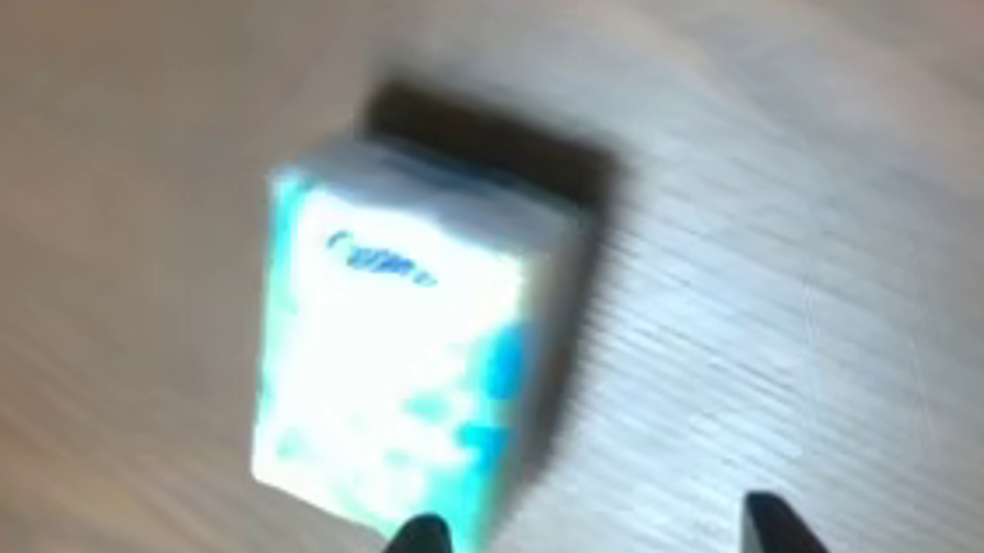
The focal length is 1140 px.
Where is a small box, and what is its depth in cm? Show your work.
Pixel: (397, 362)
Edge pixels: (340, 517), (456, 161)
Apparent size = sqrt((456 - 340)^2 + (517 - 161)^2) = 374 px
Physical size ≈ 7.4 cm
Distance = focal length * physical size / apparent size = 1140 * 7.4 / 374 = 22.6 cm
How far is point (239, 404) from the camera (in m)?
0.273
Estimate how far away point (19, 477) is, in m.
0.322
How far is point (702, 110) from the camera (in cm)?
19.7
